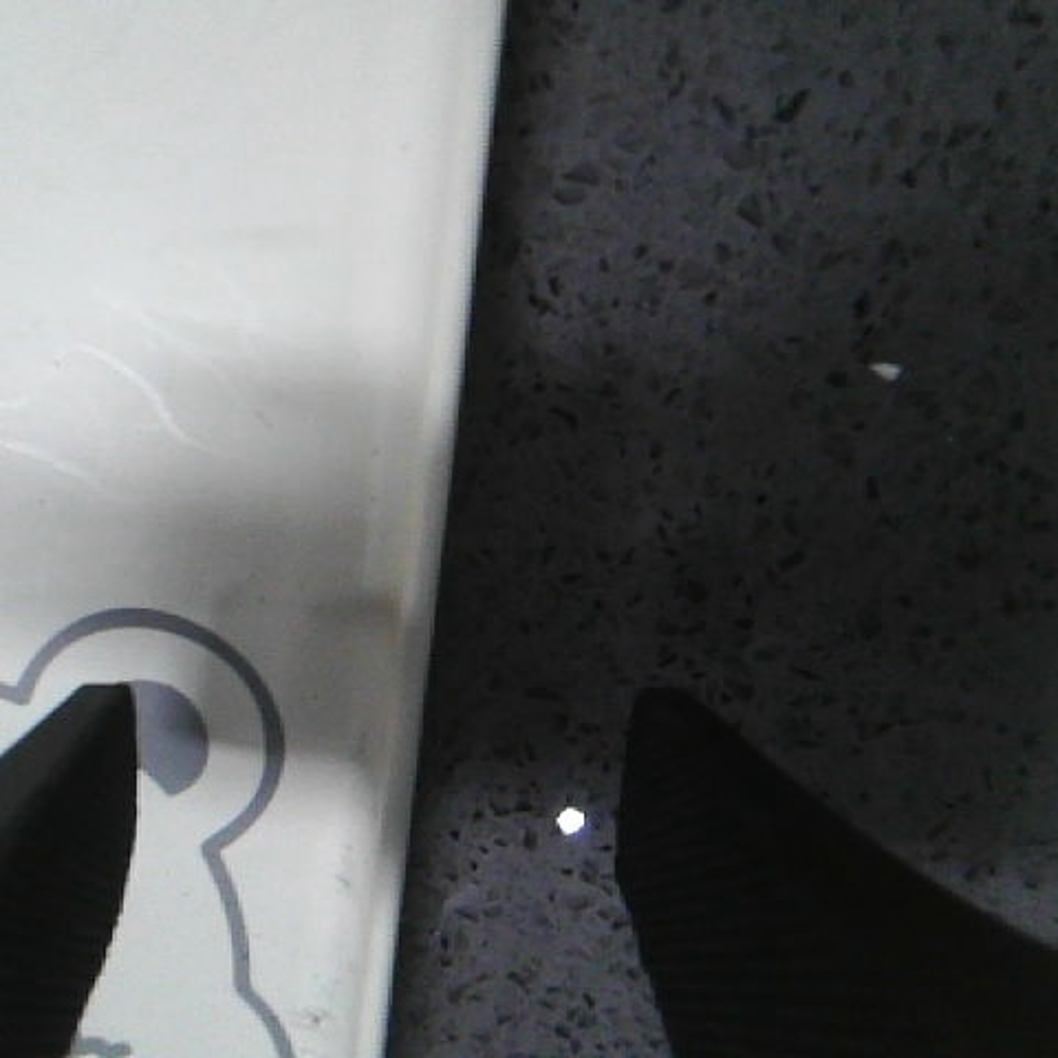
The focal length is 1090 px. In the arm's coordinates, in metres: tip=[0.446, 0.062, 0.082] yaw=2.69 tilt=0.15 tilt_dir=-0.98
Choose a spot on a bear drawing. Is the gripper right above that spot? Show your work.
Bear drawing: at (232, 728)
Spot straight below the gripper: (381, 759)
Gap right in the picture ≈ -0.021 m
Gap up in the picture ≈ -0.007 m (measured in the arm's xy plane; from this camera angle, the point appears above the landing spot)
Picture right, in the arm's axes = (cos(yaw), sin(yaw)) = (cos(2.69), sin(2.69)) = (-0.900, 0.436)
Picture up, in the arm's axes = (-sin(yaw), cos(yaw)) = (-0.436, -0.900)
Move = gap right × picture right + gap up × picture up = -0.021 × (-0.900, 0.436) + (-0.007) × (-0.436, -0.900) = (0.022, -0.003) m
Target = tip + move = (0.446, 0.062) + (0.022, -0.003) = (0.468, 0.059) m
Length of the move = √(0.022² + (-0.003)²) = 0.022 m
Lined up (within 0.02 m)? 0.022 ≥ 0.02, so no
